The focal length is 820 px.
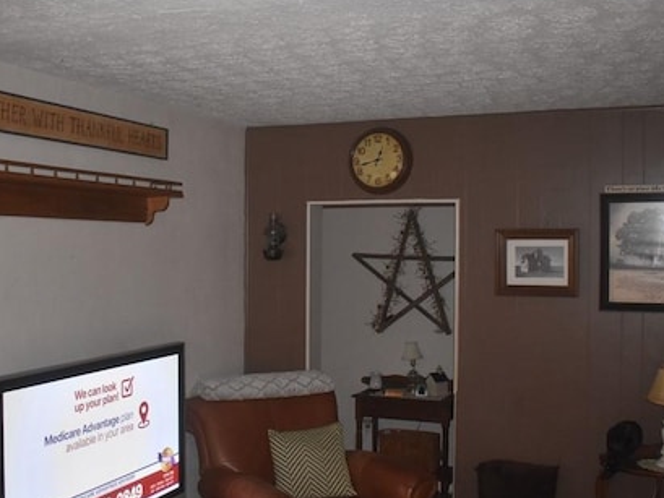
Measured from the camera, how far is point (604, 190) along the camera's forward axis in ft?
14.5

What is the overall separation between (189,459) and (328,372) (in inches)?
78.5

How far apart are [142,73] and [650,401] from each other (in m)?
2.87

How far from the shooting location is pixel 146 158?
414 cm

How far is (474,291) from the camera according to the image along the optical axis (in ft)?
15.3

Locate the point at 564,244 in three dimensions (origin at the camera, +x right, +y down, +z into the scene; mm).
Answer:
(1258, -26, 4492)

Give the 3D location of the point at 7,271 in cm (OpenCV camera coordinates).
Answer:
(-130, 9, 320)

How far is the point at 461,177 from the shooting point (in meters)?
4.69

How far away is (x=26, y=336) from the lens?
3.30 m

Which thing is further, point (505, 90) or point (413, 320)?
point (413, 320)

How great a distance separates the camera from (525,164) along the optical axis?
4.57 m

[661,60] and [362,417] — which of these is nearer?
[661,60]

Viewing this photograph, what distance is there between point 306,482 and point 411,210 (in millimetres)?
2473

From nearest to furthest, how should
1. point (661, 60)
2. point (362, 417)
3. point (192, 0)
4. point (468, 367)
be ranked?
1. point (192, 0)
2. point (661, 60)
3. point (468, 367)
4. point (362, 417)

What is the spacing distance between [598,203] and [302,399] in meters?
1.93

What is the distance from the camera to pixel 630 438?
13.5 ft

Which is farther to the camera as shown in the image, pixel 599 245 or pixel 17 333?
pixel 599 245

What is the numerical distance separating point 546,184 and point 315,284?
1.54 meters

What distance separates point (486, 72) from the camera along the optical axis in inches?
136

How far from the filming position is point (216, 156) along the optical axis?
4813 mm

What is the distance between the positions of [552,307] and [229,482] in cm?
199

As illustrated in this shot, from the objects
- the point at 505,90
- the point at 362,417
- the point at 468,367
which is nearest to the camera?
the point at 505,90

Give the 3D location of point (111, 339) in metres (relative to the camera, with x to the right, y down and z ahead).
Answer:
(-1.05, 0.43, 3.84)
